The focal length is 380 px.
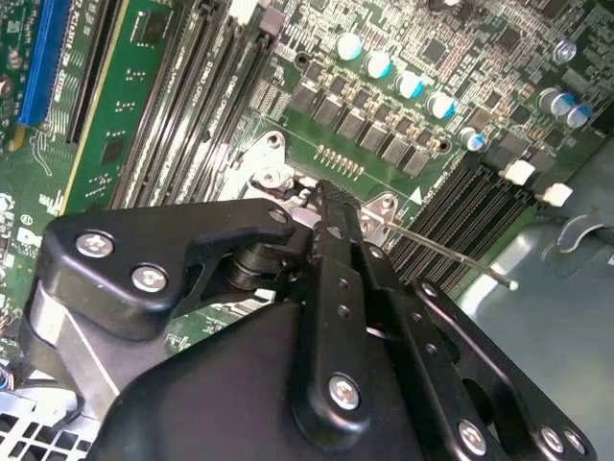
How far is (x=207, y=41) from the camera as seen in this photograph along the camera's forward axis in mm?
134

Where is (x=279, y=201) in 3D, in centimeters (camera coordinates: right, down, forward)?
(-1.1, -1.2, 16.1)

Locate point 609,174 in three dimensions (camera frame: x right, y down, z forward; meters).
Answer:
(0.120, -0.021, 0.148)

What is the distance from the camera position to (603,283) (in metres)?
0.135

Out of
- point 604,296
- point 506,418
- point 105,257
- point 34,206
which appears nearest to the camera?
point 105,257

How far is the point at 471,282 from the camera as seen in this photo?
0.188 meters

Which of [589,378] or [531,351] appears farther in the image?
[531,351]

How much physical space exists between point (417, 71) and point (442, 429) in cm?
12.1

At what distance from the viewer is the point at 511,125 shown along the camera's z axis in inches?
5.93

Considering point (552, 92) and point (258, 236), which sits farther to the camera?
point (552, 92)

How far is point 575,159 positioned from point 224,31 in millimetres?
149

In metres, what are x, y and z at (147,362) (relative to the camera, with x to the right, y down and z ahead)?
(-0.027, 0.023, 0.065)

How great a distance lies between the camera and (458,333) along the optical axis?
0.346ft

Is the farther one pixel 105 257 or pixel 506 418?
pixel 506 418

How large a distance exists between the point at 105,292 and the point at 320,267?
4.9cm

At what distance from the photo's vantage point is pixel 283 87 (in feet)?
0.471

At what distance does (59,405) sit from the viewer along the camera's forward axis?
0.842ft

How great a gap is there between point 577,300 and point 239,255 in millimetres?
127

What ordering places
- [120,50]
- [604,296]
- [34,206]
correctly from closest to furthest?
[120,50] → [604,296] → [34,206]

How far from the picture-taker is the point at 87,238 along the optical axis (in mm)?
68

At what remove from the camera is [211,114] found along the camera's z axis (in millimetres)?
147

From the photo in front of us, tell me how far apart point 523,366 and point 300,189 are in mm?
114

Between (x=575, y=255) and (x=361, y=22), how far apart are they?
4.83 inches
